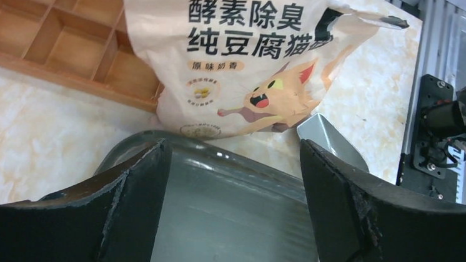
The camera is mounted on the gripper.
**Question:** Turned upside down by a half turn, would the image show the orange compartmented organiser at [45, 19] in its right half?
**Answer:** yes

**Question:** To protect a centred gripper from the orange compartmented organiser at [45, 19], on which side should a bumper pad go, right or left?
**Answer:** left

